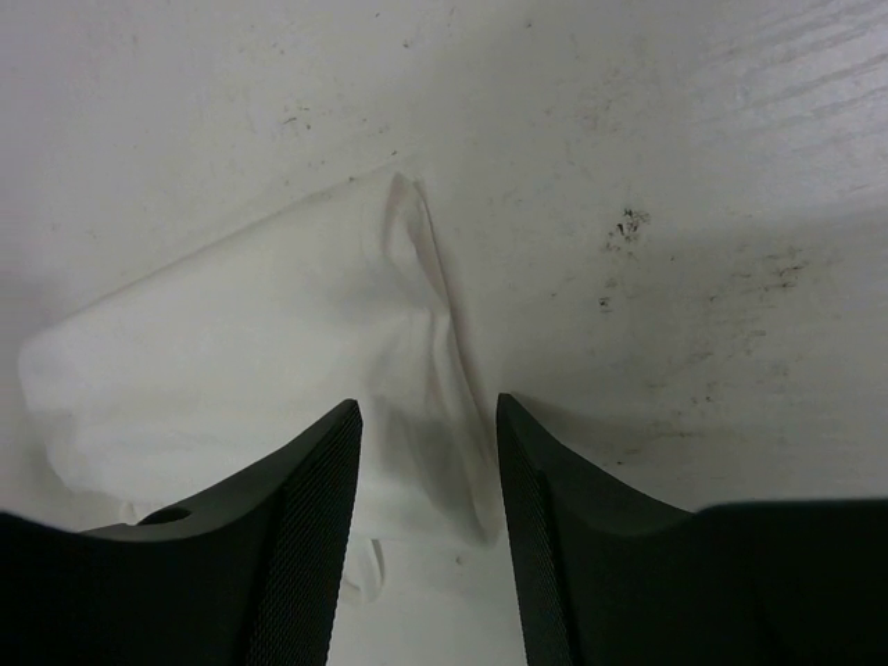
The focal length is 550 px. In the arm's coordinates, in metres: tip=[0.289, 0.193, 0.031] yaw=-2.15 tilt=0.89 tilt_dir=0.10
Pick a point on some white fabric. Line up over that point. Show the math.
White fabric: at (196, 371)
Going straight down, the gripper lands at: (458, 395)
Offset right in the picture ~ -0.145 m
Offset up in the picture ~ -0.016 m (measured parallel to the ground, though from here the point appears above the landing spot)
Picture right, in the arm's axes = (cos(yaw), sin(yaw)) = (cos(-2.15), sin(-2.15)) = (-0.547, -0.837)
Picture up, in the arm's axes = (-sin(yaw), cos(yaw)) = (0.837, -0.547)
Move = offset right * picture right + offset up * picture up = -0.145 * (-0.547, -0.837) + (-0.016) * (0.837, -0.547) = (0.066, 0.130) m
New position = tip + move = (0.289, 0.193) + (0.066, 0.130) = (0.355, 0.323) m
Distance to move = sqrt(0.066**2 + 0.130**2) = 0.146 m
Already lined up (within 0.02 m)? 0.146 >= 0.02, so no
